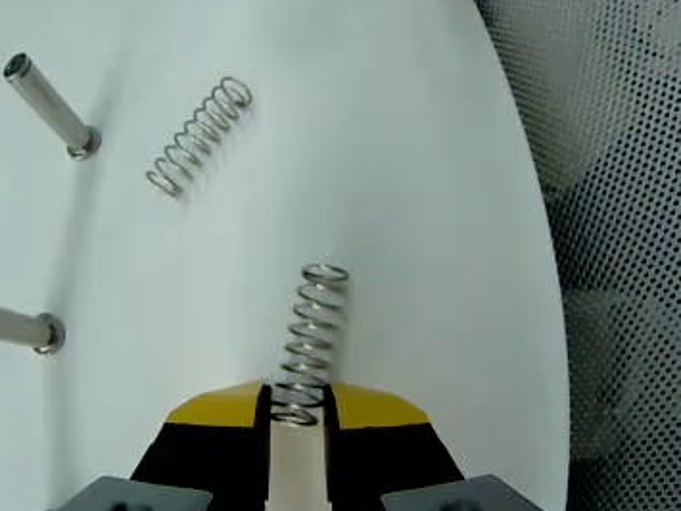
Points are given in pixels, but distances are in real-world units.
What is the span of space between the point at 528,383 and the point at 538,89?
14.1 cm

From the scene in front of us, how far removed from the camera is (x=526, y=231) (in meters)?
0.149

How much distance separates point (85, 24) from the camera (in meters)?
0.170

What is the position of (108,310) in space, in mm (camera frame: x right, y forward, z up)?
(-84, 131, -22)

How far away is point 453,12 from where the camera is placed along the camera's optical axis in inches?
7.13

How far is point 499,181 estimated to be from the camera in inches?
6.08

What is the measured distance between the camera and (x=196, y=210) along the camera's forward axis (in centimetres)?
14.4

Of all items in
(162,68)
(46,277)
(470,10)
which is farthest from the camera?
(470,10)

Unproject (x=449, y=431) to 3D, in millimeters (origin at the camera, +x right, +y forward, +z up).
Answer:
(39, 128, -61)

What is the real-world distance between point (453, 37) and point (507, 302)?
12.8 cm

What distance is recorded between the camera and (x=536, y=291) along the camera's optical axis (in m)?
0.143

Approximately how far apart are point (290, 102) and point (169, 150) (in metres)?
0.054

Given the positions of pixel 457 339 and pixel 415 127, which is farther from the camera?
pixel 415 127

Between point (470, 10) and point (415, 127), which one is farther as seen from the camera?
point (470, 10)

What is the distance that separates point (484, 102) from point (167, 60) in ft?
0.486

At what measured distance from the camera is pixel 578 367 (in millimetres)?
163

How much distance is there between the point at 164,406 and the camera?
4.87 inches

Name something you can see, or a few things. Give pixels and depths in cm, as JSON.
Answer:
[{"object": "gripped spring", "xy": [309, 327], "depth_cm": 13.4}]
